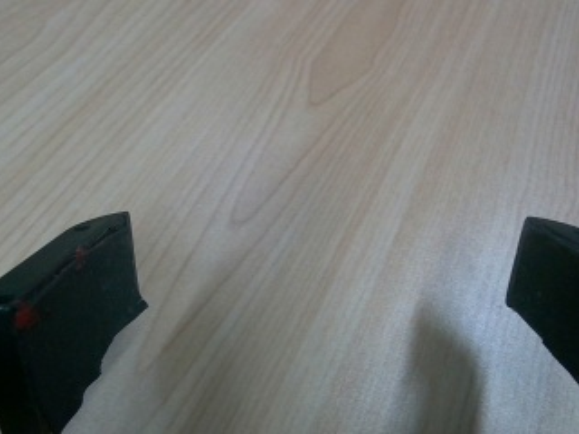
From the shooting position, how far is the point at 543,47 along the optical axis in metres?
0.17

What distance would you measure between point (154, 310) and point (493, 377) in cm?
9.4

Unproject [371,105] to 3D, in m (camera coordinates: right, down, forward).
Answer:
(0.032, -0.043, 0.152)

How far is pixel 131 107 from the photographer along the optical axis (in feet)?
0.50

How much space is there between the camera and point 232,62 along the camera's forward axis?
164 mm

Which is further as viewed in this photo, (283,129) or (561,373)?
(283,129)

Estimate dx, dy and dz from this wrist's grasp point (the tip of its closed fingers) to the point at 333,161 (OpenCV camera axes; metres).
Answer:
(0.007, -0.027, 0.025)

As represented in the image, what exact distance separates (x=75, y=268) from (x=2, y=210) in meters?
0.08

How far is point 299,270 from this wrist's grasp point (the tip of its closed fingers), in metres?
0.01

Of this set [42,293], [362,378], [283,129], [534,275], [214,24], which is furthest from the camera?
[214,24]

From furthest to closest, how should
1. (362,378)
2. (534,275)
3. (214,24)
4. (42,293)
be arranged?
(214,24) > (362,378) > (534,275) > (42,293)

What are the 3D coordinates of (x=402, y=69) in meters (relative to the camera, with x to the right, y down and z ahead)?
(0.047, -0.061, 0.162)

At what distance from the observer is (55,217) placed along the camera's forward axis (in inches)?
4.99

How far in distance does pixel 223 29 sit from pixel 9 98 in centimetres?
9.2

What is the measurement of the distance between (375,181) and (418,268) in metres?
0.03

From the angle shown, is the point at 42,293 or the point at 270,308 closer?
the point at 42,293

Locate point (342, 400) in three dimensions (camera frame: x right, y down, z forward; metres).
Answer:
(0.014, 0.047, 0.101)

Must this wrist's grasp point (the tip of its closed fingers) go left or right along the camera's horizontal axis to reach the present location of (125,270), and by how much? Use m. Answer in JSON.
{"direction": "left", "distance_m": 0.044}

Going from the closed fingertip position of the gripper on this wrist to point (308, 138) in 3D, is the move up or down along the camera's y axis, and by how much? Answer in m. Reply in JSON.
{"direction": "up", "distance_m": 0.036}

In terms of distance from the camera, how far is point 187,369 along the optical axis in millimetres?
104

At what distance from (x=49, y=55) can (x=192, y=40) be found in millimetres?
61

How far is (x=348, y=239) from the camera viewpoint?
12.3 cm

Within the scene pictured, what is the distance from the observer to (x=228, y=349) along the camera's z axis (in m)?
0.11

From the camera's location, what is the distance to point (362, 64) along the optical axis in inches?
6.46

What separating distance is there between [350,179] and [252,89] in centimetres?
5.6

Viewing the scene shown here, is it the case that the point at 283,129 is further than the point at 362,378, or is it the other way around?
the point at 283,129

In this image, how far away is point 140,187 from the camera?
13.3 cm
